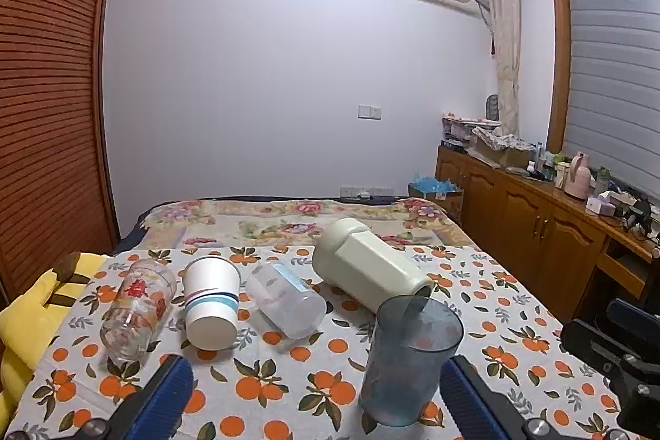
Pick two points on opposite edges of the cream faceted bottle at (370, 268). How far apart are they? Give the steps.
Physical size: about 7.6 cm
Endpoints: (350, 296), (388, 245)
Apparent size = sqrt((388 - 350)^2 + (296 - 245)^2) = 64 px
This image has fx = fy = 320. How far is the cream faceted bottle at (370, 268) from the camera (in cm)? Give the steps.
Depth = focal length * physical size / apparent size = 320 * 7.6 / 64 = 38.0 cm
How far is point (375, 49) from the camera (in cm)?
187.6
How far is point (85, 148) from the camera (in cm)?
91.0
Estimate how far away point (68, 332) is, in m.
0.30
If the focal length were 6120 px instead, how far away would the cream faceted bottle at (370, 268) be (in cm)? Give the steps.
Depth = focal length * physical size / apparent size = 6120 * 7.6 / 64 = 726.8 cm
